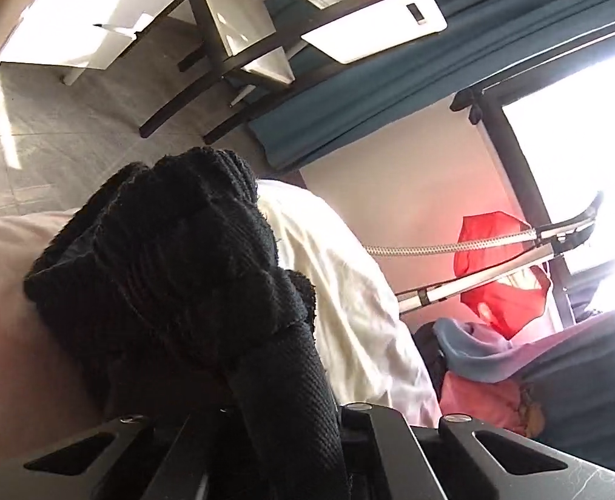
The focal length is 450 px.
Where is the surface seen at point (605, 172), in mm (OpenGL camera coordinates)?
(1267, 349, -1609)

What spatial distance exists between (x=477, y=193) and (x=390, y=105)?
0.490 meters

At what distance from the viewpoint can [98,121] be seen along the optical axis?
126.5 centimetres

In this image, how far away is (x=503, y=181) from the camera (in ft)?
5.510

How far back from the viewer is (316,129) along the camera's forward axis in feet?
6.004

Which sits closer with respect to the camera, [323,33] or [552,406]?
[323,33]

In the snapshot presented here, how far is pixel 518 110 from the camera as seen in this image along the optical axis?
67.20 inches

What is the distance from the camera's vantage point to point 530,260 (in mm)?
1193

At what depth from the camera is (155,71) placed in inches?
62.53

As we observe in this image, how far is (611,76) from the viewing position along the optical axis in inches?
58.95

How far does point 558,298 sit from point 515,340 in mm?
385

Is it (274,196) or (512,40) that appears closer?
(274,196)

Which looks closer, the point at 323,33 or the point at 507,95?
the point at 323,33

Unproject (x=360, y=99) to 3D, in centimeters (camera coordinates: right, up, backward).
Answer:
(21.3, 60.2, -174.0)

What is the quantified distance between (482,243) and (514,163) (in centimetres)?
70.5

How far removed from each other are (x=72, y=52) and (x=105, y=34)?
0.104m

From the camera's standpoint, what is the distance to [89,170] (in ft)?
3.858
